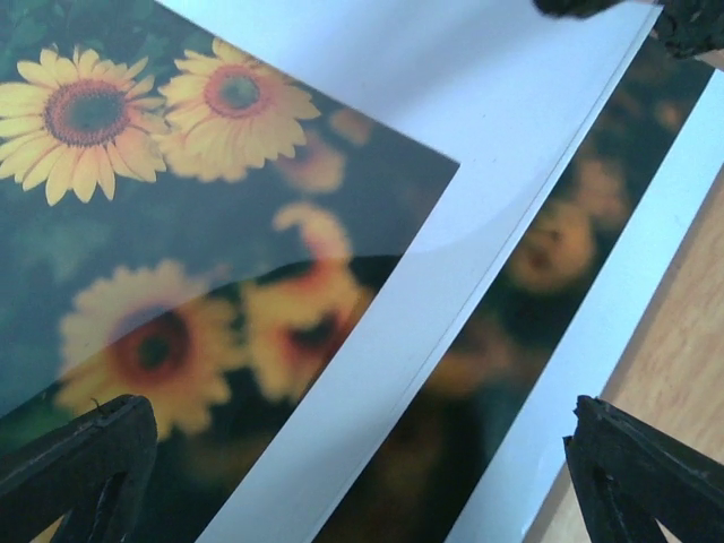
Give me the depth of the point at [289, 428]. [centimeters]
12.6
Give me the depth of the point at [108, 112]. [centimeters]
16.1
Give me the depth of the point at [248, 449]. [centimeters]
12.5
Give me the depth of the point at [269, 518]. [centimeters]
11.9
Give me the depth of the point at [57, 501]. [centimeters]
6.6
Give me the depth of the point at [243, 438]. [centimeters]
12.6
